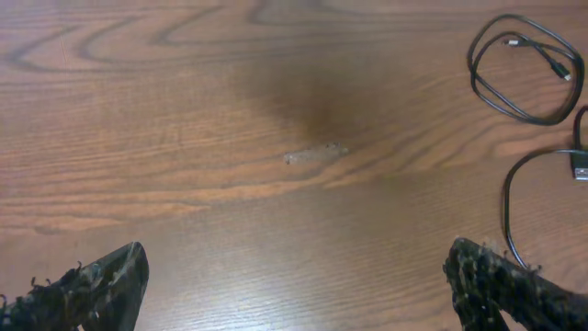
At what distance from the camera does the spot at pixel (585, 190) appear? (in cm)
37.0 cm
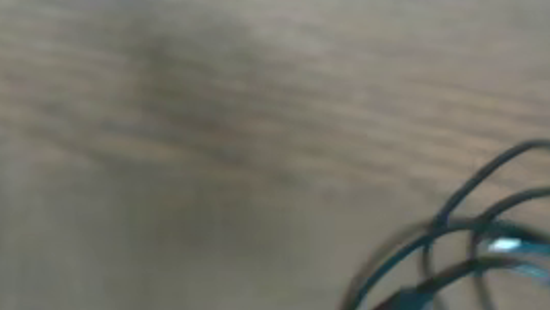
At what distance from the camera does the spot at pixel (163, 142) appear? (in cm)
35.2 cm
